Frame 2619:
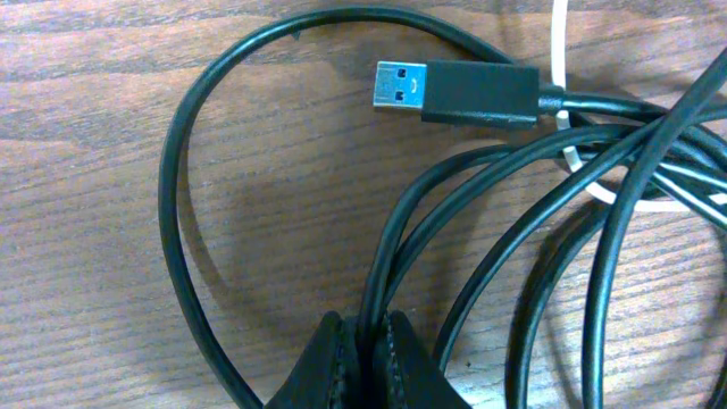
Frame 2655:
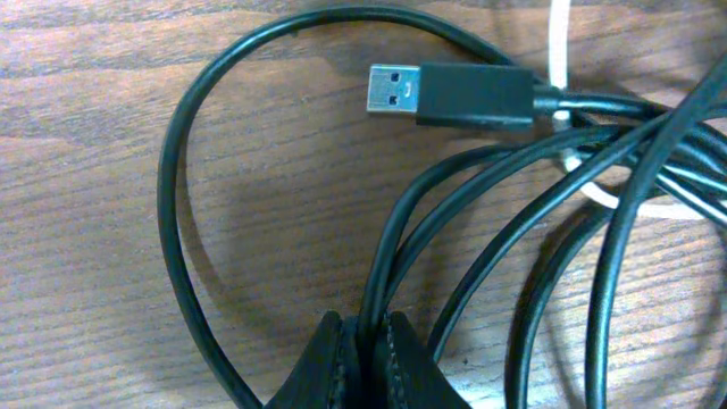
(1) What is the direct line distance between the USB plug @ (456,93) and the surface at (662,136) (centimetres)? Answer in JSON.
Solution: {"answer_cm": 5}
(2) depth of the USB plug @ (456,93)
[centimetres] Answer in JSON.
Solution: {"answer_cm": 10}
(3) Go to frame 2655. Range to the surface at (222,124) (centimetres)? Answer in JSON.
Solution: {"answer_cm": 11}
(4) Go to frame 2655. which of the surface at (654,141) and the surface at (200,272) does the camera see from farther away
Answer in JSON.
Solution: {"answer": "surface at (200,272)"}
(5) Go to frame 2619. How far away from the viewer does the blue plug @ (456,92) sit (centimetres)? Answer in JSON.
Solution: {"answer_cm": 10}
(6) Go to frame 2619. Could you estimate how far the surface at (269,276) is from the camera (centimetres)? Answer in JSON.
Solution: {"answer_cm": 11}
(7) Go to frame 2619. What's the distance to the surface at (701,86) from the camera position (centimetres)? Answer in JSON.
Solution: {"answer_cm": 9}
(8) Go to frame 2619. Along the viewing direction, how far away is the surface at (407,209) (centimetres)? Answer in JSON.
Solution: {"answer_cm": 10}
